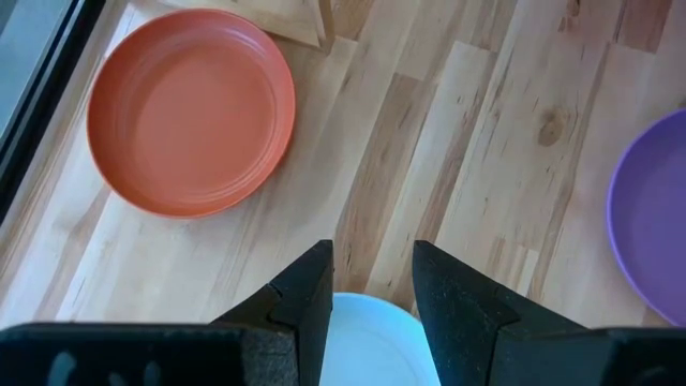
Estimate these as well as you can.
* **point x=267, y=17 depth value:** 35.3cm
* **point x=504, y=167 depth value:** 31.7cm
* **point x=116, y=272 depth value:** 33.3cm
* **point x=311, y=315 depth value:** 6.7cm
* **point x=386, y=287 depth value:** 31.1cm
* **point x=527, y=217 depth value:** 31.0cm
